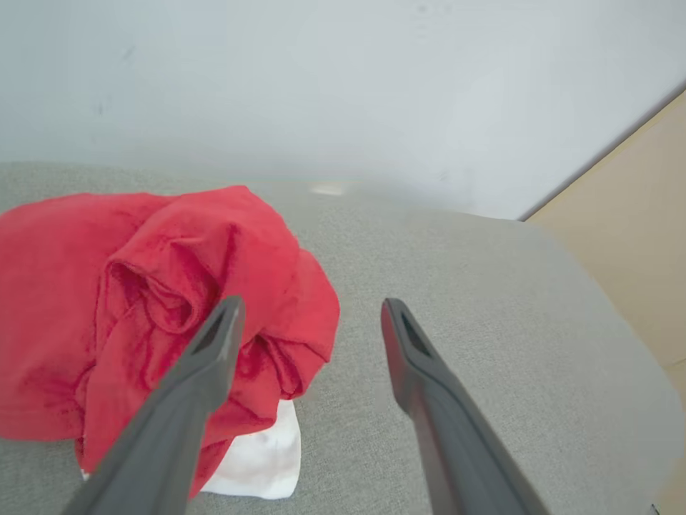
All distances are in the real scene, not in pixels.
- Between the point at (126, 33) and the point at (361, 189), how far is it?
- 45.8 cm
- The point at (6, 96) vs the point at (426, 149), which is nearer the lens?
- The point at (6, 96)
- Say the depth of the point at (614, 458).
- 34.1 cm
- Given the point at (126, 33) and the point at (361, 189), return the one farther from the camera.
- The point at (361, 189)
